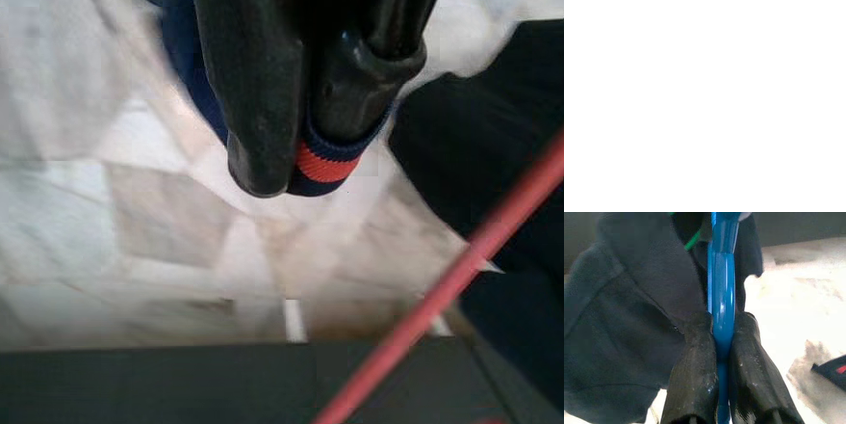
**Question:** ok so the spot at pixel column 386, row 227 and the spot at pixel column 37, row 20, which one is further away from the camera in this shot
**Answer:** The spot at pixel column 386, row 227 is farther.

**Question:** ok so the spot at pixel column 276, row 232 and the spot at pixel column 416, row 315, which one is further away from the camera in this shot
**Answer:** The spot at pixel column 276, row 232 is farther.

**Question:** ok so the spot at pixel column 311, row 266 and the spot at pixel column 141, row 212, which one is further away from the camera in this shot
**Answer:** The spot at pixel column 311, row 266 is farther.

**Question:** Camera distance of the spot at pixel column 110, row 260?
**Answer:** Close to 94 cm.

